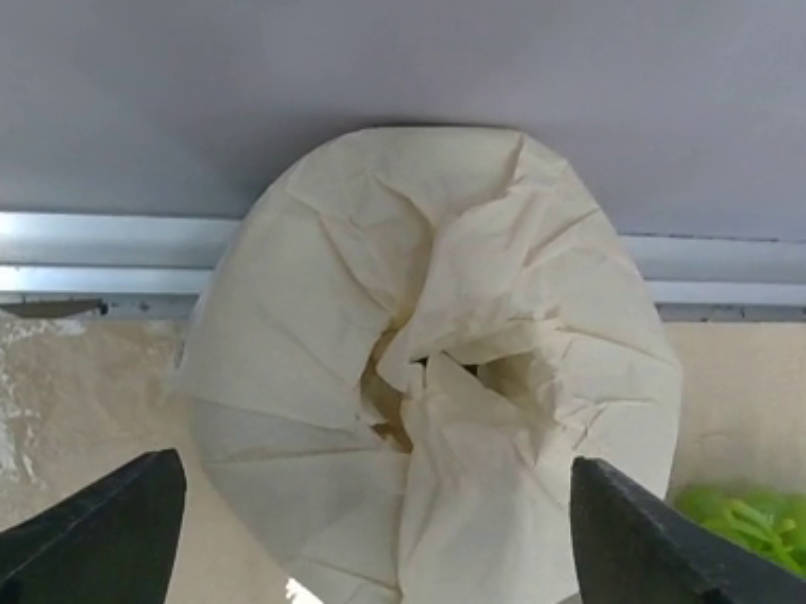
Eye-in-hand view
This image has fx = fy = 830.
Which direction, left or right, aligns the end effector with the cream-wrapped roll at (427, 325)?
Right.
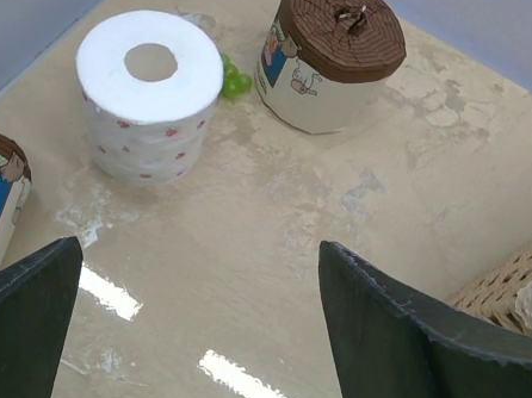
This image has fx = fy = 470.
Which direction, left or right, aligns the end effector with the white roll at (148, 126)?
Left.
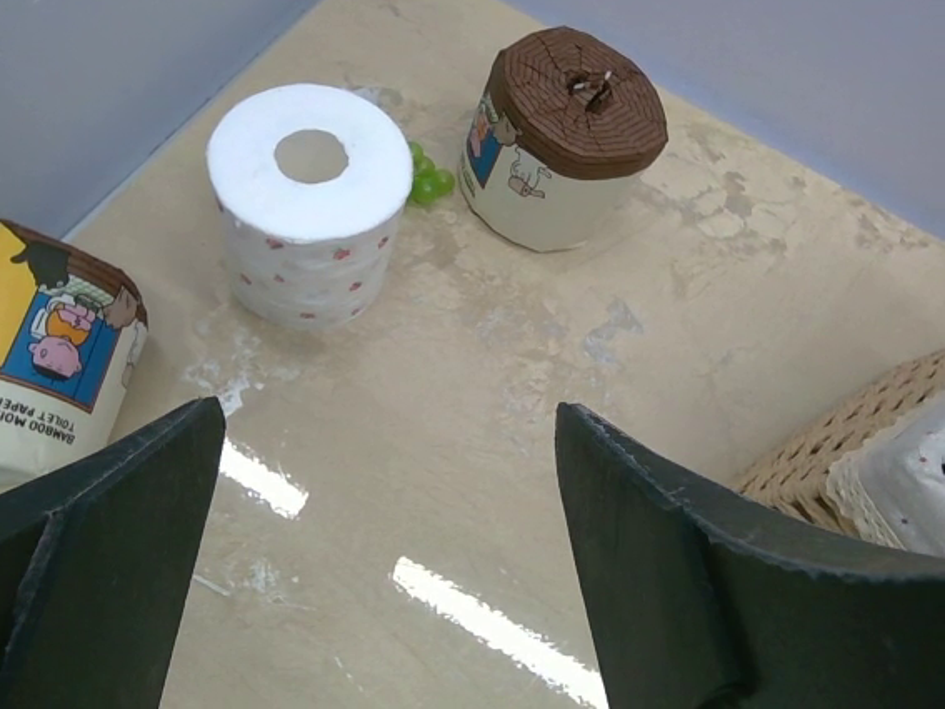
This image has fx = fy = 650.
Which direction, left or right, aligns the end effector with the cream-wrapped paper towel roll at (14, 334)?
Left.
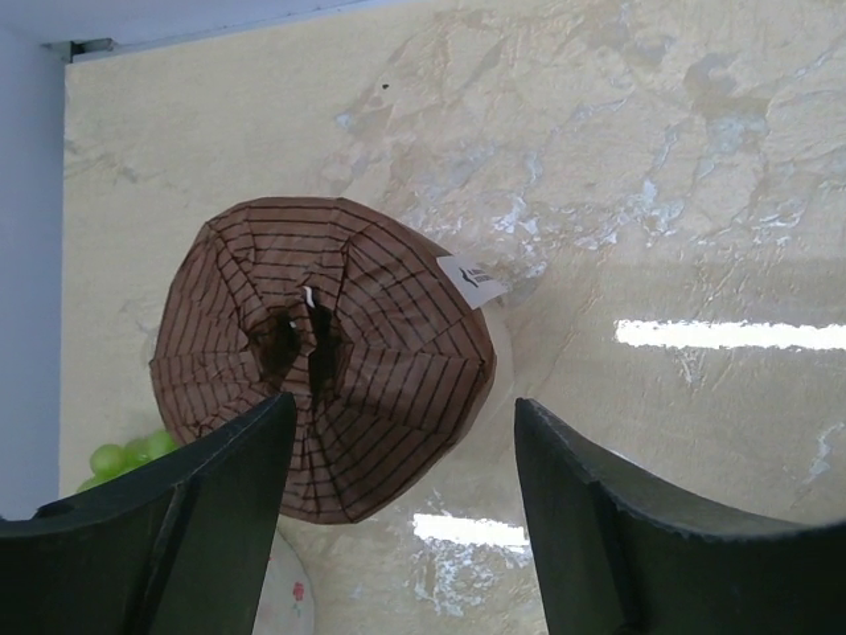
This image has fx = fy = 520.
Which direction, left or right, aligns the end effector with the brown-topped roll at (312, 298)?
Left.
